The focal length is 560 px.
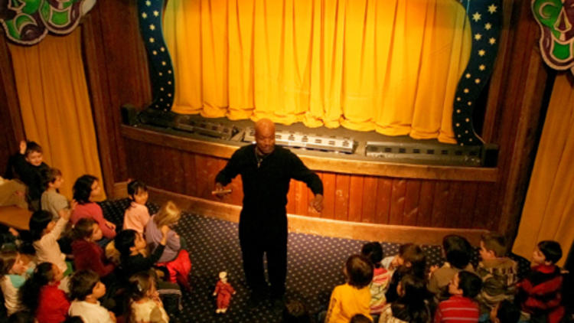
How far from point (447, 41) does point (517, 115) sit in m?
0.86

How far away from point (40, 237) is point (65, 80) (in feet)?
6.13

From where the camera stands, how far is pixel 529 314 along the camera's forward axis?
372 centimetres

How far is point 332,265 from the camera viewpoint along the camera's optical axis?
4883 millimetres

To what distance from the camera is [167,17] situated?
214 inches

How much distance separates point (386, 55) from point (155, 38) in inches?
86.1

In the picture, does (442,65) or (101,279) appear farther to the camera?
(442,65)

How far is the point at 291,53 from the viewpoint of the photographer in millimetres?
5258

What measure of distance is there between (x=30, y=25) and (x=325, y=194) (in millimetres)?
3014

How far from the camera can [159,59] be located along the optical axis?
17.9 ft

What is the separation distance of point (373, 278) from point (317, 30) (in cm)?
241

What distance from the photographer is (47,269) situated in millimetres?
3506

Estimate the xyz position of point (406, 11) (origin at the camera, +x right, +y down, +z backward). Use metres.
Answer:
(1.02, -1.29, -4.81)

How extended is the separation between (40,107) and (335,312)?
352cm

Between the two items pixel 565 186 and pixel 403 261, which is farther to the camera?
pixel 565 186

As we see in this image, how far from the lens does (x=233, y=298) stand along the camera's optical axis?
14.6 ft

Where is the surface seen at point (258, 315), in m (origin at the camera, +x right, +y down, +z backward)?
(-0.22, 1.17, -4.26)

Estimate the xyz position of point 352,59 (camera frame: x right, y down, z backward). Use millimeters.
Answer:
(600, -937, -5129)

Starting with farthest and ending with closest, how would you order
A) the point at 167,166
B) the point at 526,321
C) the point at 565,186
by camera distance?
the point at 167,166
the point at 565,186
the point at 526,321

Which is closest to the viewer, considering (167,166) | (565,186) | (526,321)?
(526,321)

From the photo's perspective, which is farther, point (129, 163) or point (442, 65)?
point (129, 163)

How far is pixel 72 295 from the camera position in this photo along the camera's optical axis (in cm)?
341

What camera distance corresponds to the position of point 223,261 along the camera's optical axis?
4.92 m
